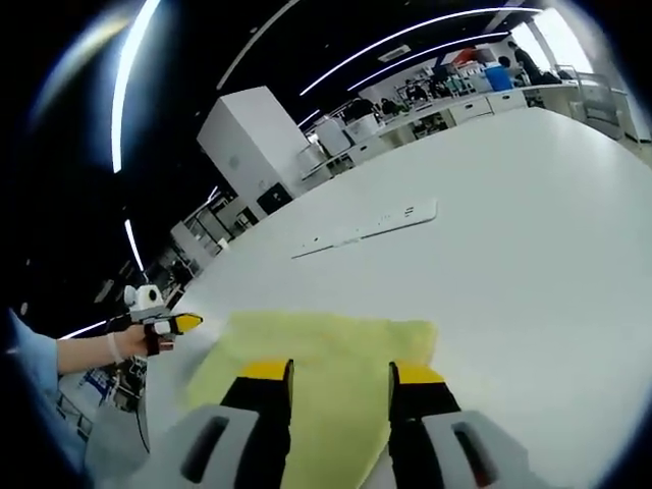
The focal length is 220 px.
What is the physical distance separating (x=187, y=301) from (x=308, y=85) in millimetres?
4900

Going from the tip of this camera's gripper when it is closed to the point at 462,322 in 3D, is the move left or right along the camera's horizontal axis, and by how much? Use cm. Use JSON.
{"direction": "right", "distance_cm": 8.2}

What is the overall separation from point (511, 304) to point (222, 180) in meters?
3.667

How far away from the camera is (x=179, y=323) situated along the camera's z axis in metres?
0.281

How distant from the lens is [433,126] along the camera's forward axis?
137.01 inches

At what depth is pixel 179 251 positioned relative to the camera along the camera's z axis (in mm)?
4712

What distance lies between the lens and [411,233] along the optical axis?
26.8 cm

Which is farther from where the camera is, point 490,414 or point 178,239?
point 178,239

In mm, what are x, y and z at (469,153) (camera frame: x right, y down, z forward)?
(278, -229, 352)

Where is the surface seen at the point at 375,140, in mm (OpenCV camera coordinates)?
(371, -1195, 1857)

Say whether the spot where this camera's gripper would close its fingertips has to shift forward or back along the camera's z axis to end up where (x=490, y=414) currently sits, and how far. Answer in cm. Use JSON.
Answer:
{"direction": "back", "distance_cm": 5.2}

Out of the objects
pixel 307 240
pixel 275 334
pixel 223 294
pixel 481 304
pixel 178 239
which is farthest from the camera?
pixel 178 239

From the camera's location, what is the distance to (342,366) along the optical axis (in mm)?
165

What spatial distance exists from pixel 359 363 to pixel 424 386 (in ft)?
0.295

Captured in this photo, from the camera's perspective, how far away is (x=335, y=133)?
1.985 m

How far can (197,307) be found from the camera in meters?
0.700

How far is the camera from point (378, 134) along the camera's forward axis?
1807mm

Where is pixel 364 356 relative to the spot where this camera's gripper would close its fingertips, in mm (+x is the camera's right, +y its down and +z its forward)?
(10, 21, 33)

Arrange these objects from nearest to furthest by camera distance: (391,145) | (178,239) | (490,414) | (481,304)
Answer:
(490,414), (481,304), (391,145), (178,239)

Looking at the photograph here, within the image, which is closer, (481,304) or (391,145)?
(481,304)

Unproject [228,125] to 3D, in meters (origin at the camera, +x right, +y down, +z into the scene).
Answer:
(-1.463, -1.817, 2.187)

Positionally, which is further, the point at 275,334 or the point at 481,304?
the point at 275,334

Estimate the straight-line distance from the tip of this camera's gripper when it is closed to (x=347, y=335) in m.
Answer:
0.065

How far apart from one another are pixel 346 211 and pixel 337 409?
0.411 metres

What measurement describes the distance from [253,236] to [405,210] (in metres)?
0.928

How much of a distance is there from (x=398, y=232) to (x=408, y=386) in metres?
0.234

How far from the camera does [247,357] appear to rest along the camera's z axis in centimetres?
25.6
